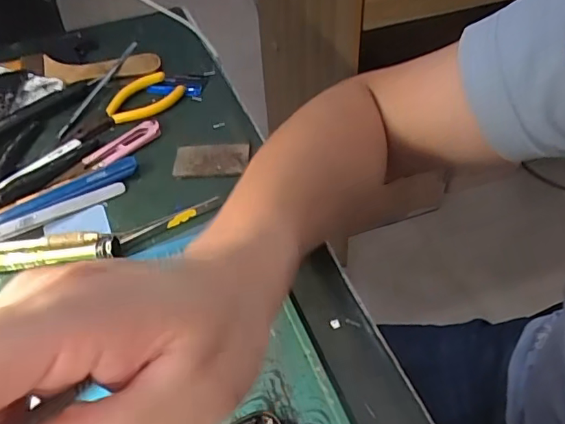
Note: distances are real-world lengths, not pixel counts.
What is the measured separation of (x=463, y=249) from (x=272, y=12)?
0.720 metres

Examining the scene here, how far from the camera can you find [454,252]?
1.249 metres

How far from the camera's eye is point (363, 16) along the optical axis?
80.0 cm

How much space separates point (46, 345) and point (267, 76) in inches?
48.62

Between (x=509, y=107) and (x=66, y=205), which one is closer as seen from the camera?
(x=509, y=107)

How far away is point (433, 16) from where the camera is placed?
855 mm

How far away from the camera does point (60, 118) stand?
457mm

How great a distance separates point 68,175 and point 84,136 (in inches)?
1.80

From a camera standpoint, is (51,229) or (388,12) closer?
(51,229)

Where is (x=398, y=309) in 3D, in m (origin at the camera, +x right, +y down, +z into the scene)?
(0.275, 0.231, 1.205)

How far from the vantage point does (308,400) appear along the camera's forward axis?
269 mm

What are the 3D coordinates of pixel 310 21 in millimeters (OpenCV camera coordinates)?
(59, -403, 1072)

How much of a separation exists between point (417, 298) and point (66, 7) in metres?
0.949

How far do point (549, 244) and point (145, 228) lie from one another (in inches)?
43.09

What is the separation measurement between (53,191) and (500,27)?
1.085 feet

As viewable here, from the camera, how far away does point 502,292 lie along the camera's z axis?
46.44 inches

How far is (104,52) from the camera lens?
1.808 ft

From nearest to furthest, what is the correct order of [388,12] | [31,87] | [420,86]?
[420,86] → [31,87] → [388,12]

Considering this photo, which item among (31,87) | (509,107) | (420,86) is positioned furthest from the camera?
(31,87)

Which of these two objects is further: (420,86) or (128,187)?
(128,187)

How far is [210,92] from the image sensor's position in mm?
480

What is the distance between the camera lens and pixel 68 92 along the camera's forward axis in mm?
477

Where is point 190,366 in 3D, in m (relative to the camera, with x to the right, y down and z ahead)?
(-0.026, 0.043, 0.140)
